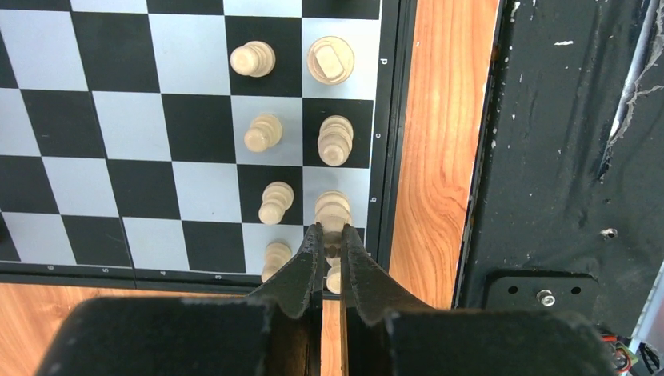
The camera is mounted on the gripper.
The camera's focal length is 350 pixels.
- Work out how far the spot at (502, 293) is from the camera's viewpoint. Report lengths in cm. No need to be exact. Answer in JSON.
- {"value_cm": 23}
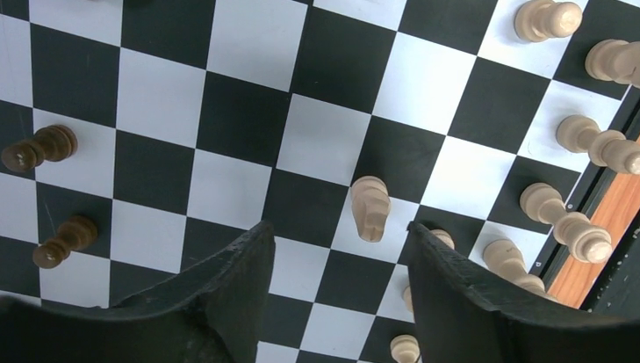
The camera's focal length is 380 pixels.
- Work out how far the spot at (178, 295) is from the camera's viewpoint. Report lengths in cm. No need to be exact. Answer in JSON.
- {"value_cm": 8}
